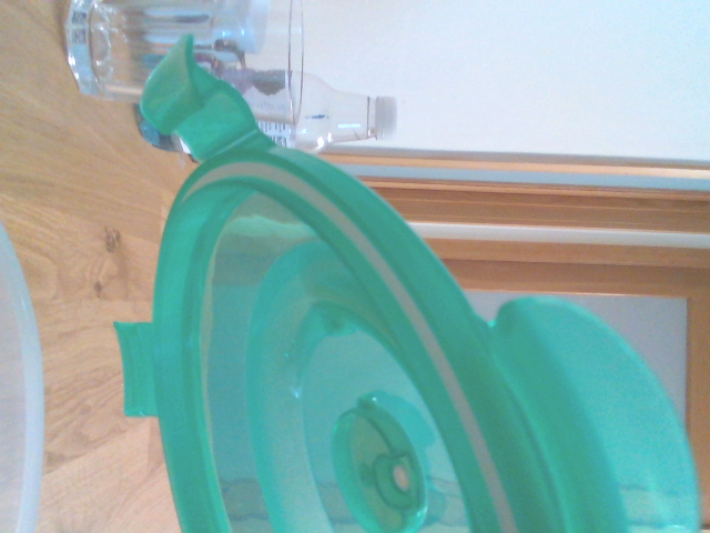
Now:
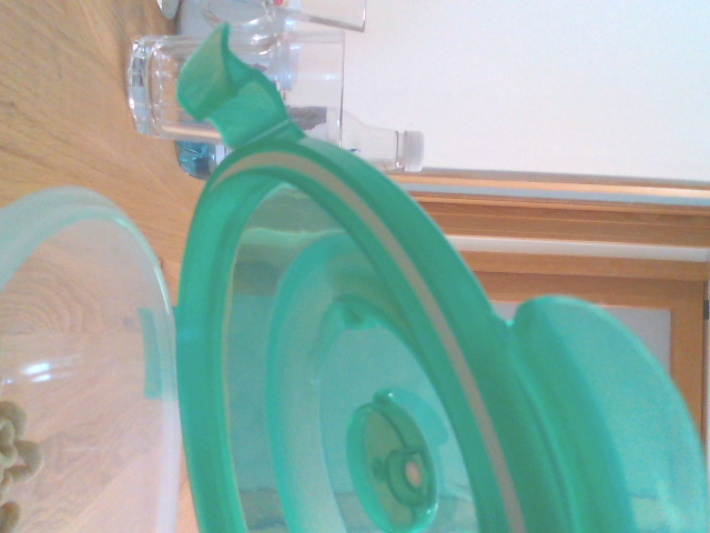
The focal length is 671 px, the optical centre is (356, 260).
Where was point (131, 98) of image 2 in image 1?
[71, 55]
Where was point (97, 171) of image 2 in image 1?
[24, 128]
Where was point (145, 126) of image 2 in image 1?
[92, 87]
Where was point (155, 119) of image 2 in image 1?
[99, 78]
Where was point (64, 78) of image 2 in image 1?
out of view
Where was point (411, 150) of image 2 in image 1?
[383, 117]
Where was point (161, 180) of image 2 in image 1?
[115, 147]
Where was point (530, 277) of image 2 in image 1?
[542, 266]
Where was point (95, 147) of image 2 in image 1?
[22, 102]
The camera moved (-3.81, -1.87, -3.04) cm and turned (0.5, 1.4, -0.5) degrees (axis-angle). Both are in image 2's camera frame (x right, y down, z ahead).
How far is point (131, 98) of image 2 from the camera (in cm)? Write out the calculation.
In image 1: (71, 55)
Lens distortion: small
With the camera's turn undone = (71, 55) rotated by (-0.5, -1.4, 0.5) degrees = (54, 57)
Shift in x = 54 − 131 = -77 px
Pixels from centre = 54 − 356 = -302 px
Depth = (focal length × move right − pixels from centre × move ahead) ÷ shift = (671 × (-3.81) − (-302) × (-3.04)) ÷ (-77) = (-2556.51 − 918.08) ÷ (-77) = -3474.59 ÷ (-77) = 45.1 cm
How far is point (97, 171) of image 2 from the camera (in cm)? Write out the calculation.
In image 1: (24, 128)
Lens distortion: small
With the camera's turn undone = (24, 128) rotated by (-0.5, -1.4, 0.5) degrees = (5, 129)
Shift in x = 5 − 97 = -92 px
Pixels from centre = 5 − 356 = -351 px
Depth = (focal length × move right − pixels from centre × move ahead) ÷ shift = (671 × (-3.81) − (-351) × (-3.04)) ÷ (-92) = (-2556.51 − 1067.04) ÷ (-92) = -3623.55 ÷ (-92) = 39.4 cm
